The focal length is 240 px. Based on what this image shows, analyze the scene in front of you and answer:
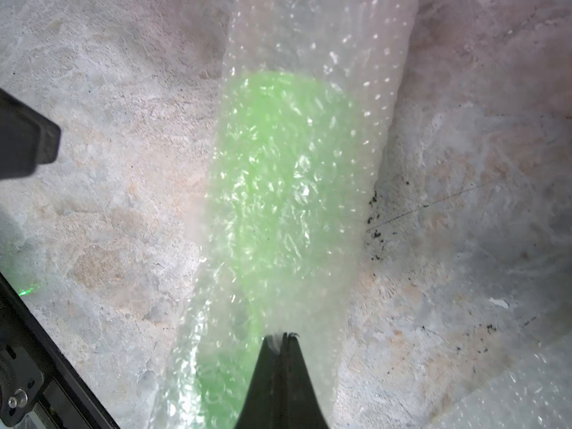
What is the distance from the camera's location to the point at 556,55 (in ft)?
0.524

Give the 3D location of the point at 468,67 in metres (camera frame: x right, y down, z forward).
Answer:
(0.122, -0.092, 0.167)

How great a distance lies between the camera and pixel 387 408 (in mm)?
172

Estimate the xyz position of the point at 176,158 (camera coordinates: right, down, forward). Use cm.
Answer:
(-9.4, -4.5, 19.9)

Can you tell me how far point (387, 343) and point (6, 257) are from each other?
356mm

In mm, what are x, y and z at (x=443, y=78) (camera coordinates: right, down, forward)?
(107, -86, 169)

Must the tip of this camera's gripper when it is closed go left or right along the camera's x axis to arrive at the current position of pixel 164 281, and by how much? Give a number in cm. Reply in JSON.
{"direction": "left", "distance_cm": 9.9}

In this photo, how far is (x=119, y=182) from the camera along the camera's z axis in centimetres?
20.6

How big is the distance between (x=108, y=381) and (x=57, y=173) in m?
0.186

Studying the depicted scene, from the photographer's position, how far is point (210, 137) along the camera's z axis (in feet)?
0.637

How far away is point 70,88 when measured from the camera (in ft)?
0.706

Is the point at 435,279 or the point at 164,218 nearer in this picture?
the point at 435,279

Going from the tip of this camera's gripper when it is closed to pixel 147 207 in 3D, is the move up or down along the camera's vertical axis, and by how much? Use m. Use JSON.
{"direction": "up", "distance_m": 0.056}

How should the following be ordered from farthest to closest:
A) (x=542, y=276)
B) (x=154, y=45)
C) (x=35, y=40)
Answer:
(x=35, y=40)
(x=154, y=45)
(x=542, y=276)

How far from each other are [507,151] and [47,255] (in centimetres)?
38.3

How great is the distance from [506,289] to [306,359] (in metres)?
0.137

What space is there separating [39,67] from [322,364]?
1.177ft

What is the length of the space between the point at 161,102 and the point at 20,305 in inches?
9.30

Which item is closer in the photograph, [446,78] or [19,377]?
[446,78]

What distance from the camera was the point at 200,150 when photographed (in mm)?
195

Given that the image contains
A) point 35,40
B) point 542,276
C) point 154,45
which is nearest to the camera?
point 542,276

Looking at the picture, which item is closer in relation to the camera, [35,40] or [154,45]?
[154,45]

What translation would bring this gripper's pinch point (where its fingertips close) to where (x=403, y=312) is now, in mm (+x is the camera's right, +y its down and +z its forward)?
(85, 14, 76)

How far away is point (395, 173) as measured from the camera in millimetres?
173

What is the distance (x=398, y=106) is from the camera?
17.3 cm

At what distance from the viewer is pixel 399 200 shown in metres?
0.172

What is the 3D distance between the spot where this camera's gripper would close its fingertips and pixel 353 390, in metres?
0.117
